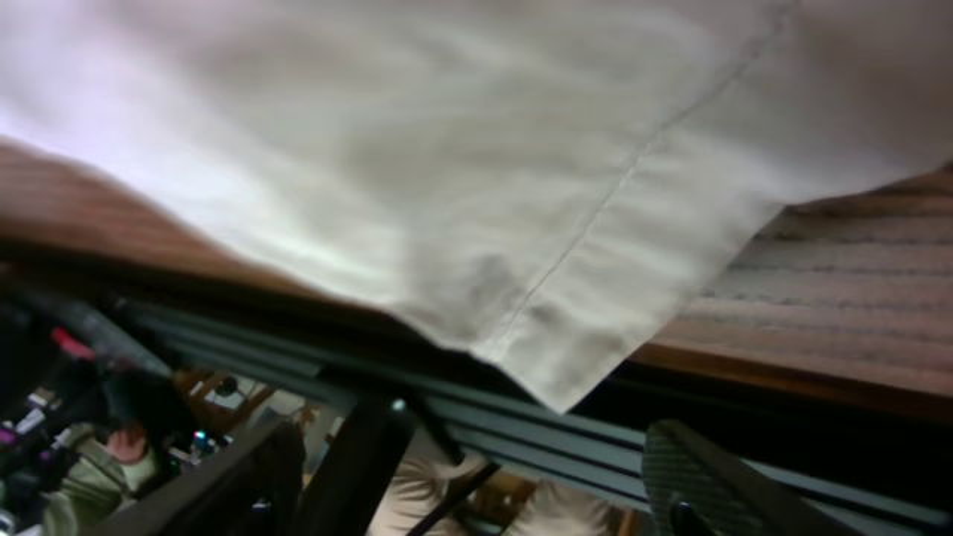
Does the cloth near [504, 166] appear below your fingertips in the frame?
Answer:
No.
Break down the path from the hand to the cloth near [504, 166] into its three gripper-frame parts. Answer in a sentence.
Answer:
The arm brings its fingertips to the cloth near [504, 166] by translating the gripper 0.007 meters to the right, 0.049 meters up and 0.027 meters forward.
